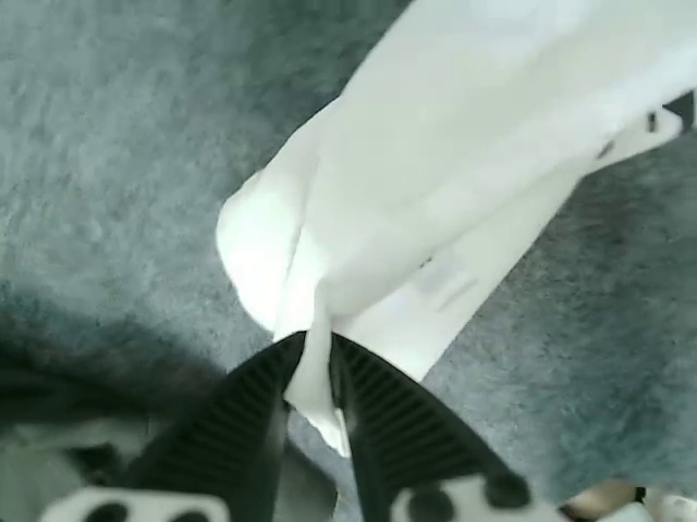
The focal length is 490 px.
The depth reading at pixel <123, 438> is 18.3 cm.
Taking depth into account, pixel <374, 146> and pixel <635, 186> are 10.2 cm apart.
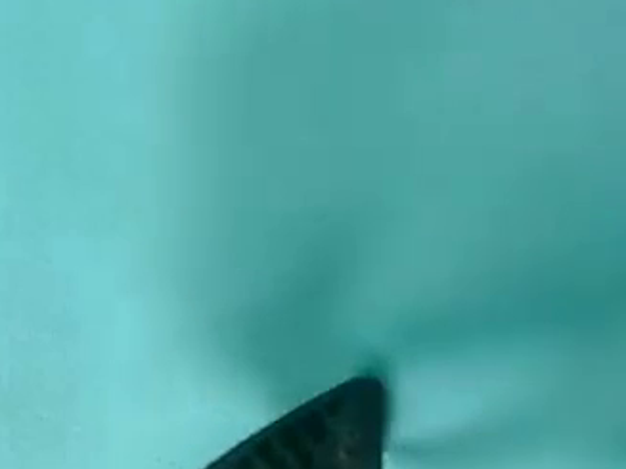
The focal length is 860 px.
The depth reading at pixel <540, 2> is 10.5 cm.
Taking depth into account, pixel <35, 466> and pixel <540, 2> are 10.4 cm apart.
